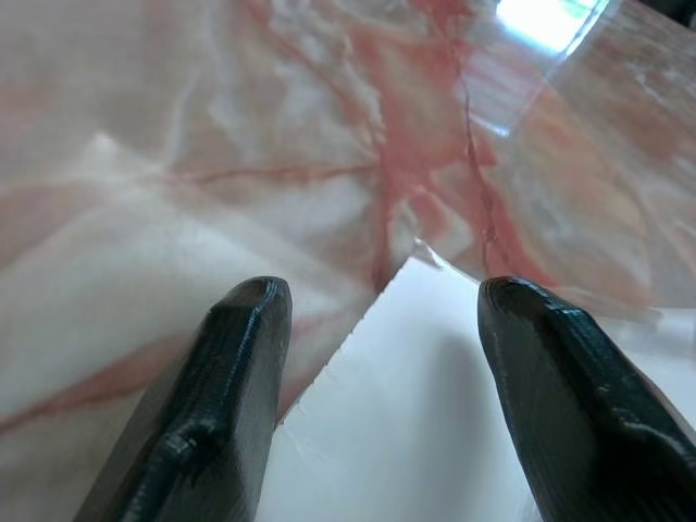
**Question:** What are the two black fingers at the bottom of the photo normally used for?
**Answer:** They are normally used for gripping and holding objects.

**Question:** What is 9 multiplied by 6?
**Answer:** It is 54.

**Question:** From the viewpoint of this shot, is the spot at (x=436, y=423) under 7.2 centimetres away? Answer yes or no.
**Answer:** No.

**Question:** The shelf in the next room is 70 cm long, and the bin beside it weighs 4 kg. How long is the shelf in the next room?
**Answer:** The shelf in the next room is 70 cm long.

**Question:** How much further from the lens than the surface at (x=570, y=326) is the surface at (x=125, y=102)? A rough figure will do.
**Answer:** Looks like 7 centimetres.

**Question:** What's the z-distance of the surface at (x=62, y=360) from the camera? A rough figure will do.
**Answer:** The surface at (x=62, y=360) sits about 9 centimetres away.

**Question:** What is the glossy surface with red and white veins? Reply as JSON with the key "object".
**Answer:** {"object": "marble-patterned surface"}

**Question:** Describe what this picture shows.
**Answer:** Two black gripper fingers are held over a flat white item with a rough edge, which lies on a shiny marble-patterned surface in red, white and brown.

